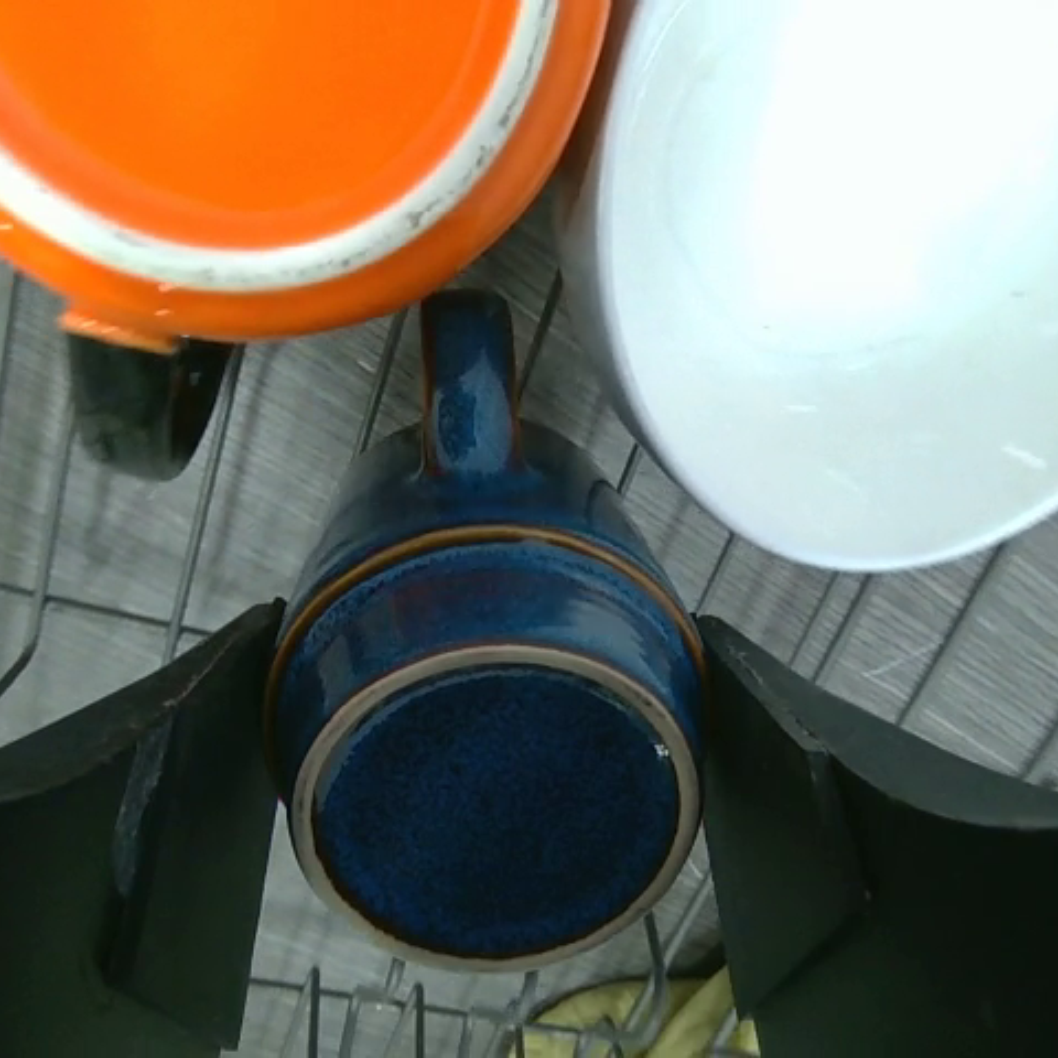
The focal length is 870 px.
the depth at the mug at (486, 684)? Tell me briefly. Maybe 0.10 metres.
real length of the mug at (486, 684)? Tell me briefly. Roughly 0.10 metres.
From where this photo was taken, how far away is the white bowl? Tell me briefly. About 0.12 metres.
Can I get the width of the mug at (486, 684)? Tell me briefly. About 0.06 metres, judging by the image.
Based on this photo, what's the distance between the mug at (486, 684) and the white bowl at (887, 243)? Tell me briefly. About 0.08 metres.
